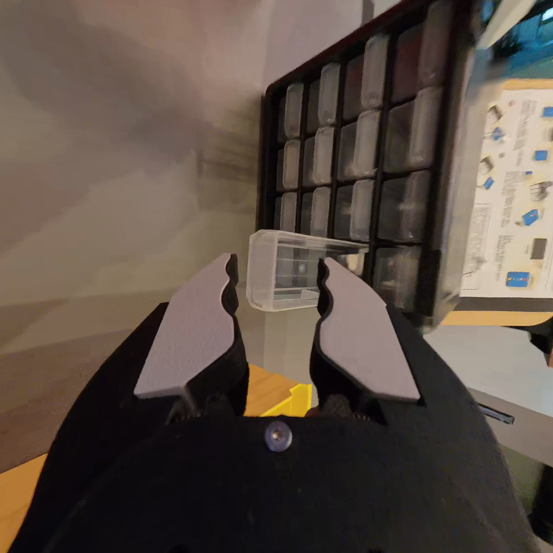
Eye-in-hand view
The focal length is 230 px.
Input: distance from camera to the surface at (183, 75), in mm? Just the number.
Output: 229
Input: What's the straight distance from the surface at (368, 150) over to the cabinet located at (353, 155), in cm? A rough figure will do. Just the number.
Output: 2
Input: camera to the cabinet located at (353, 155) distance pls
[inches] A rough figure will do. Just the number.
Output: 9
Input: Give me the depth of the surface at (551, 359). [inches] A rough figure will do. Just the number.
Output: 44
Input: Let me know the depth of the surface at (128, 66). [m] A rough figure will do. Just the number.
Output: 0.20
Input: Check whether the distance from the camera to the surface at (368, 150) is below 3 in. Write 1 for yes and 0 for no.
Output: 0
